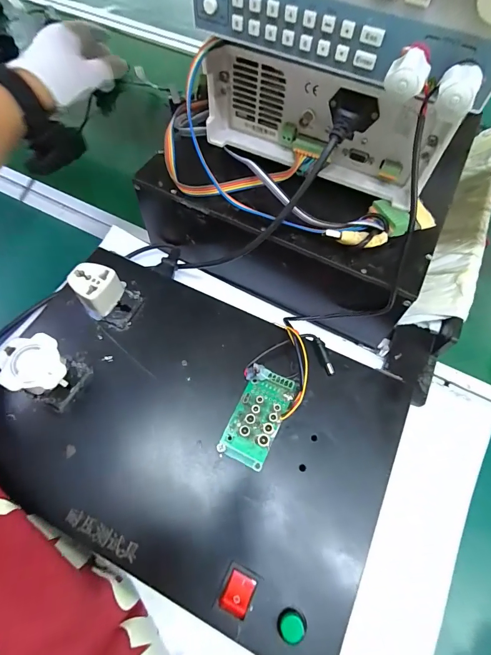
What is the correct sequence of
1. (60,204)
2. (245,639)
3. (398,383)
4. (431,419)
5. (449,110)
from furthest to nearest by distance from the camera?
(60,204)
(431,419)
(398,383)
(245,639)
(449,110)

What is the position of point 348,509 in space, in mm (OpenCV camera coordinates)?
(79, 139, 267)

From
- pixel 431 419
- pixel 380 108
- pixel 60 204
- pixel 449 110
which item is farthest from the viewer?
pixel 60 204

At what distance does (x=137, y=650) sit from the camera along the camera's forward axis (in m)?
0.227

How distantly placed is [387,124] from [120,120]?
1.771 ft

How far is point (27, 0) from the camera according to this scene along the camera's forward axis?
73.7cm

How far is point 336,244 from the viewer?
31.7 cm

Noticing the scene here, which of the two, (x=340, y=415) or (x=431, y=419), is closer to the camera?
(x=340, y=415)

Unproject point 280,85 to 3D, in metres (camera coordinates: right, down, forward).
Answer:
(0.030, -0.208, 0.301)

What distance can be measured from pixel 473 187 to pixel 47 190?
1.891 ft

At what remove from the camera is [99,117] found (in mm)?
637

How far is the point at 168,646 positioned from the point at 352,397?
9.49 inches

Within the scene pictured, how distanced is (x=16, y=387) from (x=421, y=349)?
384 mm

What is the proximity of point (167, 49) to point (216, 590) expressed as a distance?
0.890 metres

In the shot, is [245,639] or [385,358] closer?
[245,639]

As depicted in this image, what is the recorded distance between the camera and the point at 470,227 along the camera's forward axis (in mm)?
414

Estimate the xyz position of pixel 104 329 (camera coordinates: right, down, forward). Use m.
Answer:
(-0.135, 0.001, 0.336)

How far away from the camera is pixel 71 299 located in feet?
1.130

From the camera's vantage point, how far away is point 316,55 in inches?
9.31

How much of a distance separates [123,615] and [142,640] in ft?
0.066

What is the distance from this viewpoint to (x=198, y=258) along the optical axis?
0.406 meters

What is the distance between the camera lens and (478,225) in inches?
16.05

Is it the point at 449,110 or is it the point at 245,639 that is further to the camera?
the point at 245,639
